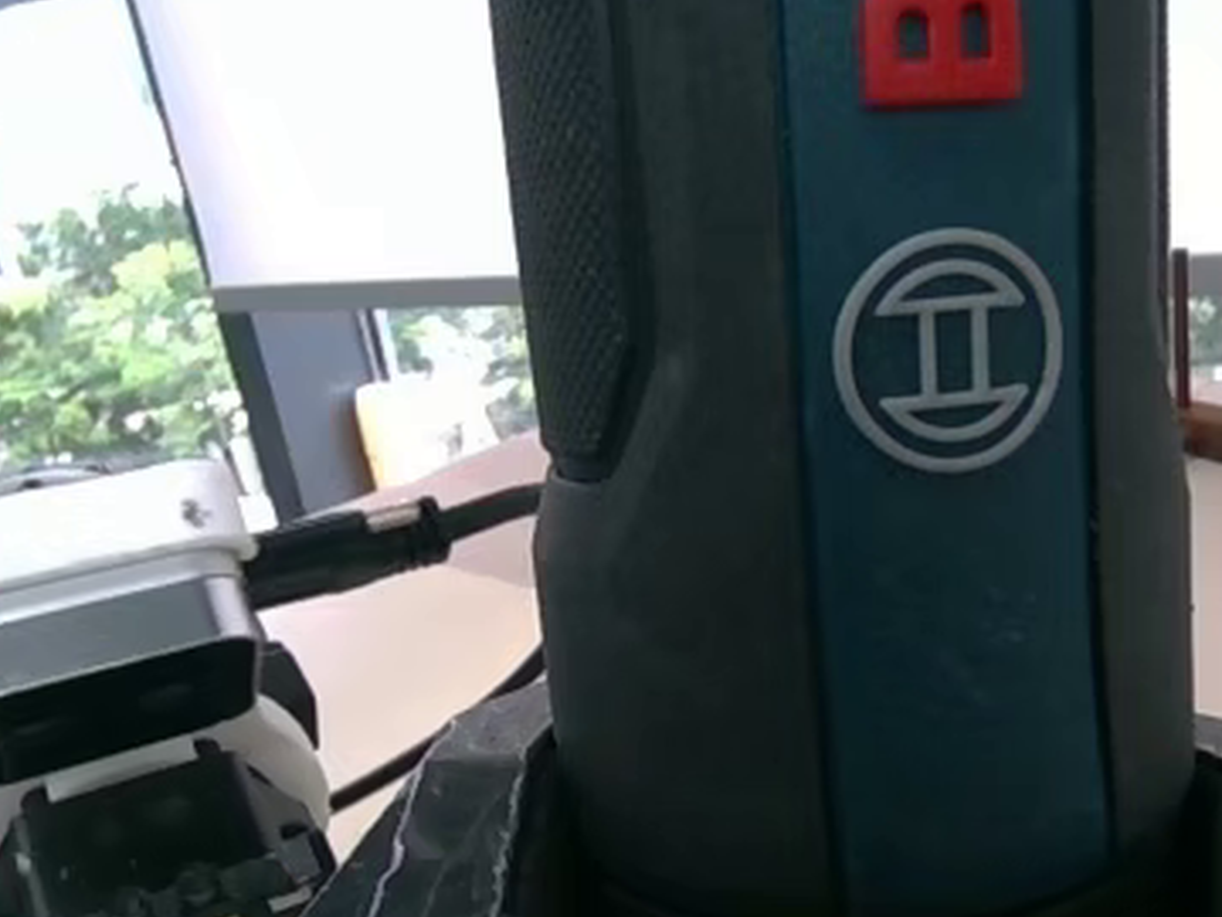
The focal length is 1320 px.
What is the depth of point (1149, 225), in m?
0.067
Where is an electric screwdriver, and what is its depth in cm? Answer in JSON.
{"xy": [826, 28], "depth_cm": 6.1}
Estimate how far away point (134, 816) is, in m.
0.189
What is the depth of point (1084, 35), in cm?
6.4
